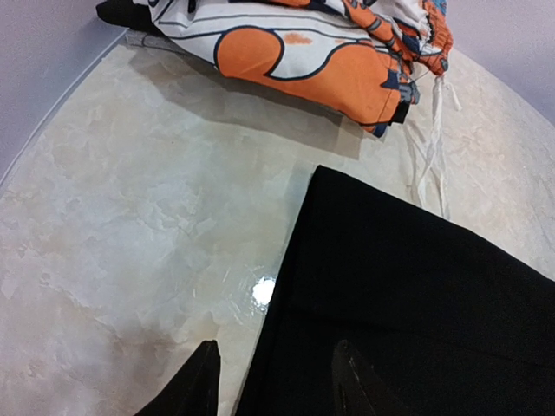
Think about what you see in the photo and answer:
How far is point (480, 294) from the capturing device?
0.196 m

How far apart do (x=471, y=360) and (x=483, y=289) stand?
0.061 metres

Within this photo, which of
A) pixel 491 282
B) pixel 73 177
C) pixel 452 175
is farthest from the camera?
pixel 452 175

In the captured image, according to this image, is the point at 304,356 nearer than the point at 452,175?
Yes

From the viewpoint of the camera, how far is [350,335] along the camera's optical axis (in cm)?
16.5

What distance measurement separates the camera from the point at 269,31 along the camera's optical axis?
16.2 centimetres

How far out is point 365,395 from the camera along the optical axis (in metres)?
0.060

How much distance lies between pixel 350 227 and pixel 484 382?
0.575 ft

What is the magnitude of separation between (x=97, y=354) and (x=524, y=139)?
53.4 cm

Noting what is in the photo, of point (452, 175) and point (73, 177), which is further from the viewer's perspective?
point (452, 175)

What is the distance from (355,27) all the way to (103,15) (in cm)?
22.2

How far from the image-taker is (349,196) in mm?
195

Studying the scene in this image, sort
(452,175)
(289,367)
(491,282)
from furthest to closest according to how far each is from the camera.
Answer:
(452,175), (491,282), (289,367)

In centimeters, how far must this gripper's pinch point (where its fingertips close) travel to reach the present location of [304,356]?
7.4

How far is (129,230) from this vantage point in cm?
16.7

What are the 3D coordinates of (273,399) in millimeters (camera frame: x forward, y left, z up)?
(141, 1, -111)

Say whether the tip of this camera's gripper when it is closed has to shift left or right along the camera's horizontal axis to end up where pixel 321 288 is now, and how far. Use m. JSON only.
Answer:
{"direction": "right", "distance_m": 0.028}

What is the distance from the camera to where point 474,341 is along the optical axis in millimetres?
178

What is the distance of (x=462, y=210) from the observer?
23.1 centimetres

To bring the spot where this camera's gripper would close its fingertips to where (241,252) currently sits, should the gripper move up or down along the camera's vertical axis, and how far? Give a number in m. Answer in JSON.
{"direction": "up", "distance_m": 0.023}

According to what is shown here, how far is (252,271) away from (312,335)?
2.07 inches

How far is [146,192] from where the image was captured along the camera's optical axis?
17.9 cm

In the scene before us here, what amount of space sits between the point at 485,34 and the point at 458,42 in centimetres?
5.2

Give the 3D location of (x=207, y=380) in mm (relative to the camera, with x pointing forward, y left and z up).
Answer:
(77, 20, -54)

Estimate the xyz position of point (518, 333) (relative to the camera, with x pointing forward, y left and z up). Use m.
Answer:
(0.189, -0.222, -0.119)

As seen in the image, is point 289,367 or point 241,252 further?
point 241,252

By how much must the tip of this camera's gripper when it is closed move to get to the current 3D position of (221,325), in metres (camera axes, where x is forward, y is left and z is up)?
(0.064, 0.031, -0.017)
